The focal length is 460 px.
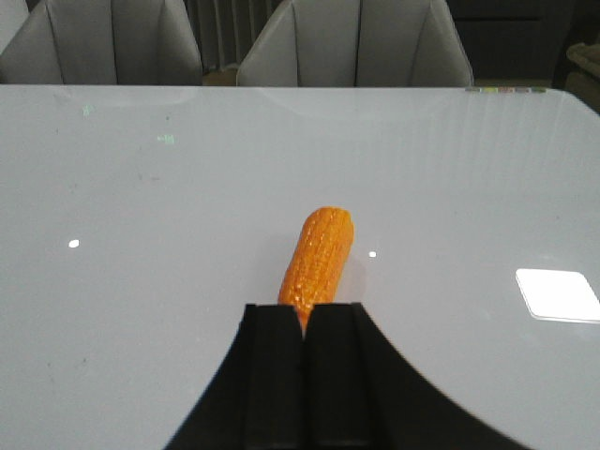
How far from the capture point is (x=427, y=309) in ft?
1.167

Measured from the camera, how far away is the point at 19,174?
1.912 ft

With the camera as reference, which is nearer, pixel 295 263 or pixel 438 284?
pixel 295 263

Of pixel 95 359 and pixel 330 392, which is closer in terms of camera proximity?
pixel 330 392

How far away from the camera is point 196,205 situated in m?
0.501

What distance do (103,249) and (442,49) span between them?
0.751 m

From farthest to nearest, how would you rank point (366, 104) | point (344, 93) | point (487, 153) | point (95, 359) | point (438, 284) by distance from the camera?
point (344, 93) → point (366, 104) → point (487, 153) → point (438, 284) → point (95, 359)

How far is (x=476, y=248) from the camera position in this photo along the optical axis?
16.61 inches

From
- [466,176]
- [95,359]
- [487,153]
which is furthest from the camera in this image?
[487,153]

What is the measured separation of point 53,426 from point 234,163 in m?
0.377

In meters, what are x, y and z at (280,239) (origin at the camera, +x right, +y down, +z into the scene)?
(-0.016, 0.024, 0.443)

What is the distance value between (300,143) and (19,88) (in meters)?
0.643

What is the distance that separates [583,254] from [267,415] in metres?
0.424

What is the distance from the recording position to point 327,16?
39.47 inches

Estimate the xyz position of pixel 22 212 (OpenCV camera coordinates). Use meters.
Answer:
(-0.294, -0.002, 0.499)

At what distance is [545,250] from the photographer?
0.419 m

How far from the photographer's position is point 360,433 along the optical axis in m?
0.074

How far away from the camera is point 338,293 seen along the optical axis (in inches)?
14.71

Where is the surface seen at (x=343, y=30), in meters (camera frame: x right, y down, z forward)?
(0.101, -0.399, 1.009)

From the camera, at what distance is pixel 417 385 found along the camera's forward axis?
0.260 feet

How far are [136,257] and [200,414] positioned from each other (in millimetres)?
369

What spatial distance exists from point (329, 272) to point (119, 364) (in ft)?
0.521

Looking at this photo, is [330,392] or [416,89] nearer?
[330,392]
